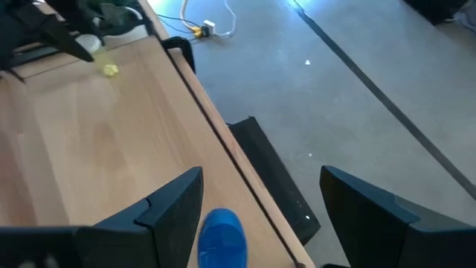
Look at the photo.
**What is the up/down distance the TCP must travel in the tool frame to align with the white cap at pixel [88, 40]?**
up: 0.062 metres

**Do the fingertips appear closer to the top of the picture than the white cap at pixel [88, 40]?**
no

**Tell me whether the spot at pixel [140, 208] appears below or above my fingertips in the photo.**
below

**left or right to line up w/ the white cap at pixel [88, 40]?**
left

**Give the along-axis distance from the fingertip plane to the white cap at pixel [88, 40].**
about 0.269 metres

